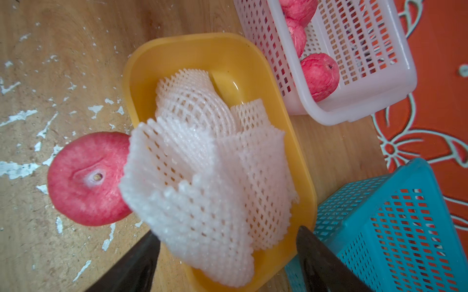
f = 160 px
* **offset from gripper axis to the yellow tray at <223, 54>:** left by 1.0 centimeters and up by 8.9 centimeters
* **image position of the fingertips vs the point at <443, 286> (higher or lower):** higher
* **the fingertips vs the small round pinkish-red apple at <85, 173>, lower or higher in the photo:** lower
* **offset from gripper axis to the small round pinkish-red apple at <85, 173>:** left by 11.0 centimeters and up by 1.3 centimeters
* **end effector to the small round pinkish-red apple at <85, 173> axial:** 3.7 centimeters
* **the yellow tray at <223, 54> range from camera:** 22.1 centimeters
